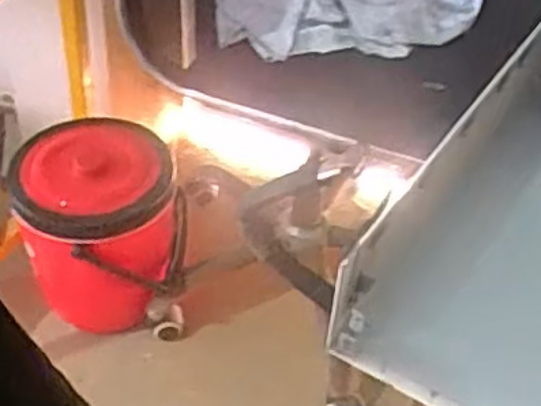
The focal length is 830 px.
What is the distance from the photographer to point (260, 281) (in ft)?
4.169

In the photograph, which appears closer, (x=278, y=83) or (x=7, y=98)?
(x=278, y=83)

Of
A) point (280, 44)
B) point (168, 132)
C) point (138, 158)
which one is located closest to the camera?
point (280, 44)

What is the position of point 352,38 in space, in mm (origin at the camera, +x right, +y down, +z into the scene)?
(105, -211, 1071)

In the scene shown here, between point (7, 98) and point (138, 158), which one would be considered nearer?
point (138, 158)

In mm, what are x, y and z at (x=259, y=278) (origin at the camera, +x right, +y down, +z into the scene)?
(-17, 116, 1268)

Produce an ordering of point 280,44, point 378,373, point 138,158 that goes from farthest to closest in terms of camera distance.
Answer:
point 138,158 > point 280,44 > point 378,373

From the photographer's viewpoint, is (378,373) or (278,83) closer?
(378,373)

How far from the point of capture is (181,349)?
1.283 metres

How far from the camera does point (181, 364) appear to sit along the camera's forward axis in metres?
1.275

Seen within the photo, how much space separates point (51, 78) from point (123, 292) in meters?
0.425

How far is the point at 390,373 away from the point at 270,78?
2.305ft

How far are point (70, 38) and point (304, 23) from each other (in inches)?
15.31

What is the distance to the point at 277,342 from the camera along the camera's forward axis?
126.6cm

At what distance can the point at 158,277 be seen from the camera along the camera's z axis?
3.775ft

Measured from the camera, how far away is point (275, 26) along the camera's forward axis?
1042 mm

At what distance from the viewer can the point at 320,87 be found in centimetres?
110.9

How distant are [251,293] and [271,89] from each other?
0.352 m

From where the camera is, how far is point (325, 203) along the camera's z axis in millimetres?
1316

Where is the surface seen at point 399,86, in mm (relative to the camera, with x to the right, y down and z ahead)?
(171, -154, 1107)

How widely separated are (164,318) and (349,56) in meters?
0.482

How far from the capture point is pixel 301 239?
1.276 meters

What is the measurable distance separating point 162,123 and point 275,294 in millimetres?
383
